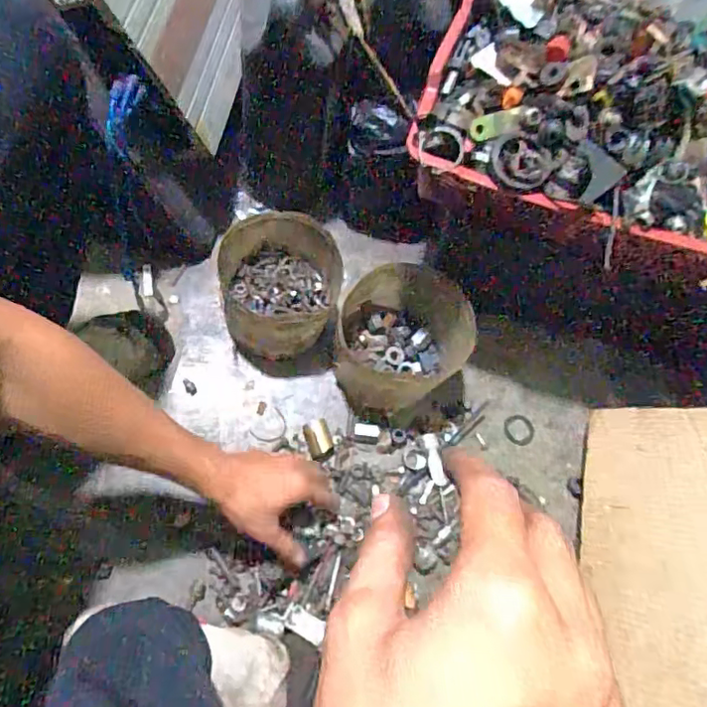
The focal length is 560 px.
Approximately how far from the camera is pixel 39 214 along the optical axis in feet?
2.06

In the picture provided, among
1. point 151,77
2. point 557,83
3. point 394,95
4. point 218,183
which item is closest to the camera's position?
point 557,83

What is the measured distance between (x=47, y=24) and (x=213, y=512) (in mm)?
531

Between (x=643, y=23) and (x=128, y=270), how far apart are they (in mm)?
611

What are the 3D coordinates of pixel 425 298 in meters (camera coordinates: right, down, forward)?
(0.083, -0.072, 0.700)

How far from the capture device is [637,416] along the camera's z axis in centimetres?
66.4

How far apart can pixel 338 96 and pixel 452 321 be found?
301mm

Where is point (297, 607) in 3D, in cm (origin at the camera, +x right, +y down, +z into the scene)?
(-6.4, 25.8, 60.6)

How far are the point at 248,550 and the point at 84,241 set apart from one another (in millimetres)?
428

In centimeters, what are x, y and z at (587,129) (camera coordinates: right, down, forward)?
(19.0, -18.9, 47.2)

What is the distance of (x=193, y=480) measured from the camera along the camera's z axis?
47.7 centimetres

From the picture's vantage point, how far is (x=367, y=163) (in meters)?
0.66

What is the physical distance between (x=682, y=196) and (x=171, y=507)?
1.900 feet

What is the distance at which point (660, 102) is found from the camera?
463 millimetres

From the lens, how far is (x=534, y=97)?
0.47m

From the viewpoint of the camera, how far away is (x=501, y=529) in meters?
0.18

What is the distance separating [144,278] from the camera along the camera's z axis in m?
0.71

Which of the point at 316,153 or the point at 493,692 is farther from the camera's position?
the point at 316,153

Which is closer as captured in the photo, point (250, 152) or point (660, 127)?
point (660, 127)

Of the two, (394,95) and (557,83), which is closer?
(557,83)

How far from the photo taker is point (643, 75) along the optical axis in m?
0.46

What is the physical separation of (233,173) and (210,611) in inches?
19.74

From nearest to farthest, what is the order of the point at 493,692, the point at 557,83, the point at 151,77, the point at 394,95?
the point at 493,692
the point at 557,83
the point at 151,77
the point at 394,95
